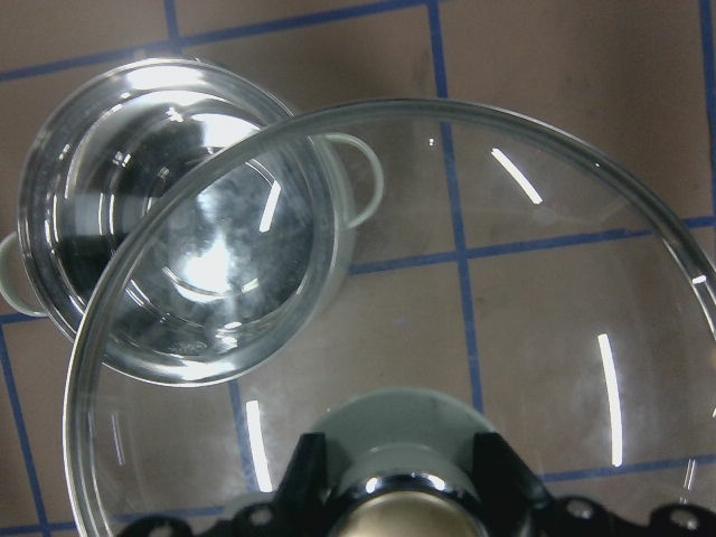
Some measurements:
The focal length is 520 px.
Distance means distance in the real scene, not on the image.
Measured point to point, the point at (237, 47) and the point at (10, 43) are 22.5 centimeters apart.
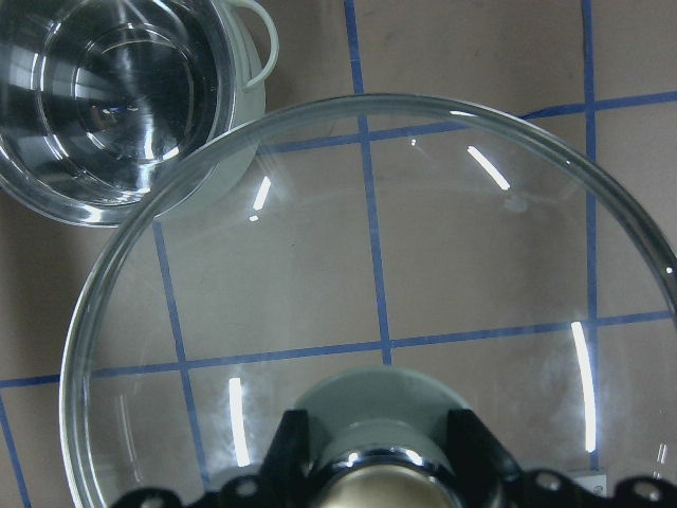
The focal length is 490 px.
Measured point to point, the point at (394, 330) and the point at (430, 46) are 31.1 centimeters apart.
